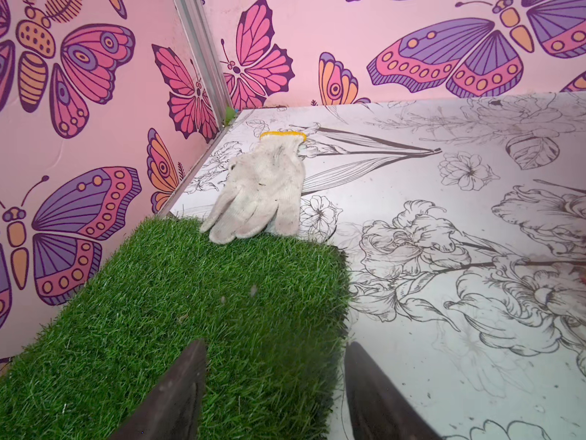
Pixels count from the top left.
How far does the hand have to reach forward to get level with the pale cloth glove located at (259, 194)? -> Around 0.237 meters
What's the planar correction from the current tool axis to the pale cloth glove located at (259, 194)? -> Left: 0.022 meters and down: 0.035 meters
